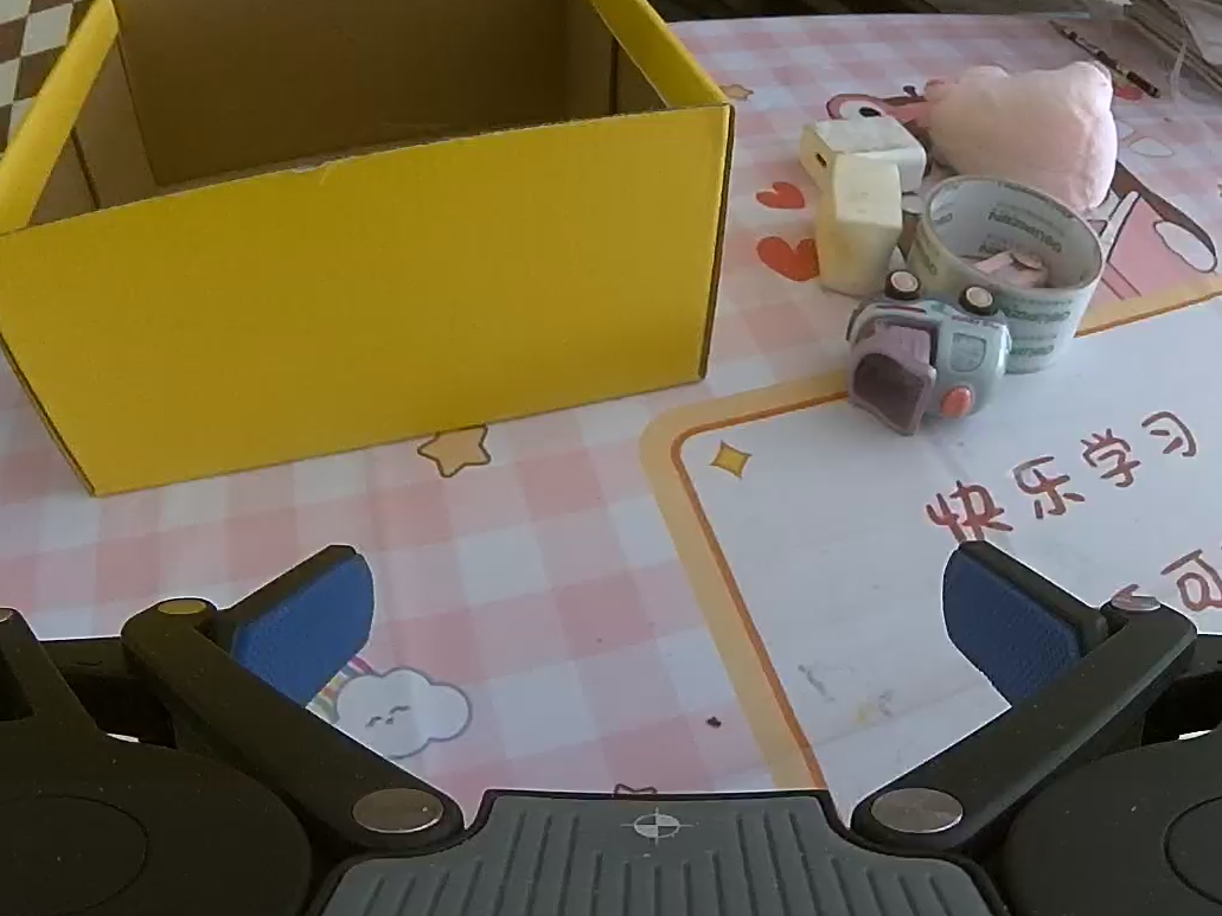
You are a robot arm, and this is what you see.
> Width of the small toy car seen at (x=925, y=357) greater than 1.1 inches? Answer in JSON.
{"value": true}
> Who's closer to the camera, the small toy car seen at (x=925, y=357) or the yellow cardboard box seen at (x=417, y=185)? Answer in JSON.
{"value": "yellow cardboard box"}
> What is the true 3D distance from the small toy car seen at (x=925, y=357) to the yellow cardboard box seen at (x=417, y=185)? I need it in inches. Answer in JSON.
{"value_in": 7.1}
